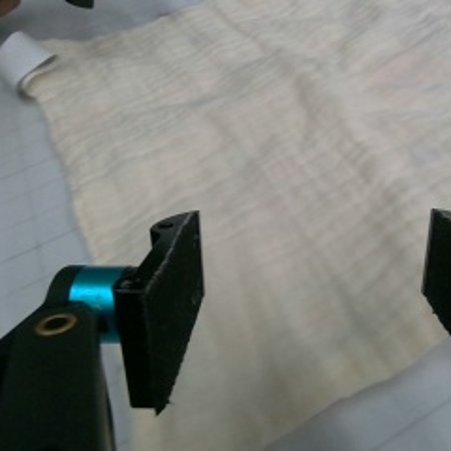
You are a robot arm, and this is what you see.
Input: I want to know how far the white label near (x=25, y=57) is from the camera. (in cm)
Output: around 26.1 centimetres
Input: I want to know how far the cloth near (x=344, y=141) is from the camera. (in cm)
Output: around 19.7 centimetres
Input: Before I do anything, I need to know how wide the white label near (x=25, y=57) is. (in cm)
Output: around 3.3 centimetres
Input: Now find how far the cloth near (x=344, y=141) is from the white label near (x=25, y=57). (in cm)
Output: around 21.5 centimetres
